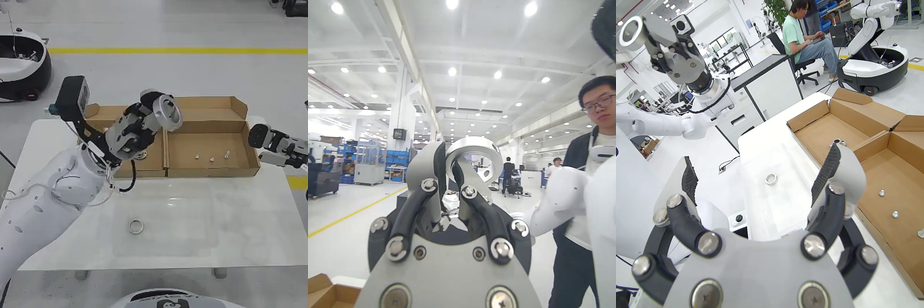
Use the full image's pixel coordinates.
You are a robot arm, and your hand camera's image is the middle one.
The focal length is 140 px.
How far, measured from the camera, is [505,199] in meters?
5.07

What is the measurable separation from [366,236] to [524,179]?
6.97 metres

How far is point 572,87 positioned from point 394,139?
8.15 m

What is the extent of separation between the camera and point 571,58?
470.9 centimetres

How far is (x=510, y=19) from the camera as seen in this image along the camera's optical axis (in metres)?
3.78

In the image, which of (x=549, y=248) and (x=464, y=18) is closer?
(x=549, y=248)

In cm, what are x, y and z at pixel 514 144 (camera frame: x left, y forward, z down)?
(-290.9, 808.6, -51.3)

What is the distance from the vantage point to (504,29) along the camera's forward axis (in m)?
4.04

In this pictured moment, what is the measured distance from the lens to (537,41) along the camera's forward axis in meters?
4.30

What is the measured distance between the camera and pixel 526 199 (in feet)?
17.25

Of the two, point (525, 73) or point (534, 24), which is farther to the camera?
point (525, 73)

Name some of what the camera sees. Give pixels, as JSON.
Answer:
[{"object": "large ring", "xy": [474, 141]}]

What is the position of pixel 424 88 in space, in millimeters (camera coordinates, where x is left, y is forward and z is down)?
(1834, 6759, -3233)

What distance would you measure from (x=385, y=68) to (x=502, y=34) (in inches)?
179.71

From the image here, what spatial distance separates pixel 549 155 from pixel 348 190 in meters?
9.50

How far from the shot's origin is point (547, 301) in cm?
121.2

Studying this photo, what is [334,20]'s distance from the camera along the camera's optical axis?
11.542ft

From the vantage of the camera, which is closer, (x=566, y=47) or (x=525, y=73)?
(x=566, y=47)
